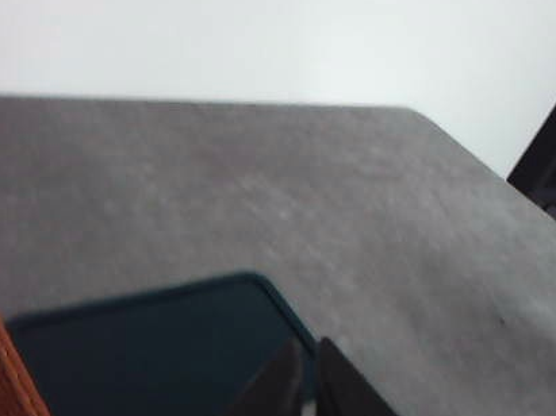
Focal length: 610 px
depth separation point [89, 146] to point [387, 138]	13.4 inches
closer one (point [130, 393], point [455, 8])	point [130, 393]
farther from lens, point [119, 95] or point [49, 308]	point [119, 95]
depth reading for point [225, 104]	38.5 inches
